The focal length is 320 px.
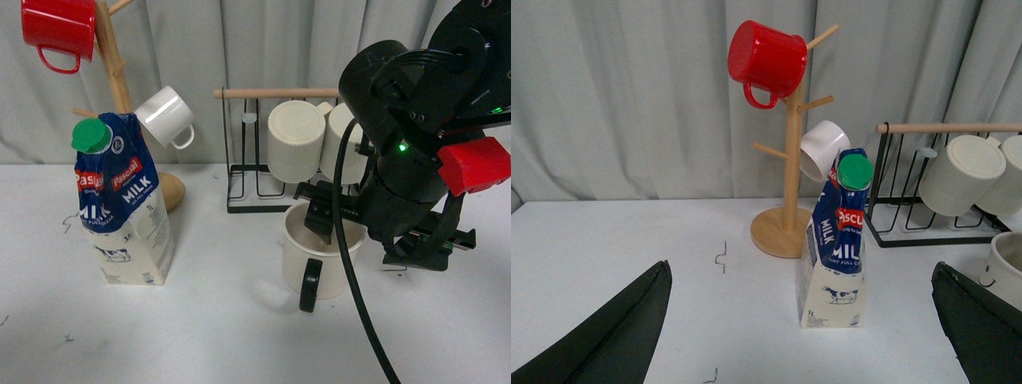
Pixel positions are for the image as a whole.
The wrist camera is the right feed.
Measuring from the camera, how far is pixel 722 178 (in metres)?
0.583

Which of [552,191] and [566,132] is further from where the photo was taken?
[552,191]

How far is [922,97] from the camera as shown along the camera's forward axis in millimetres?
504

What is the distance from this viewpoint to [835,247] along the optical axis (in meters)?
0.292

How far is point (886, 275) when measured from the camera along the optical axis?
451 millimetres

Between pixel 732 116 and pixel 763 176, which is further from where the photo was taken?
pixel 763 176

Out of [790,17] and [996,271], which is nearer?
[996,271]

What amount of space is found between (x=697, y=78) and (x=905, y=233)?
1.355 ft

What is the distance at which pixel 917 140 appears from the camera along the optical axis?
533 mm

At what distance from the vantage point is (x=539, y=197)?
0.609 metres

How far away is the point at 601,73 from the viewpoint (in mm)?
463

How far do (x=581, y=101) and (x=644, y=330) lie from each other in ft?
1.647

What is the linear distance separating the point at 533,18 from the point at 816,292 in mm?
496

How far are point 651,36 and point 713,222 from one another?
0.301 m

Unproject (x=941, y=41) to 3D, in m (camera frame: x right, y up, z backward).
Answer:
(0.252, 0.225, -0.457)

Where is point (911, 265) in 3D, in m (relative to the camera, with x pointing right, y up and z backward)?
(0.214, -0.100, -0.469)

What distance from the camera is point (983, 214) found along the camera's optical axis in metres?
0.551
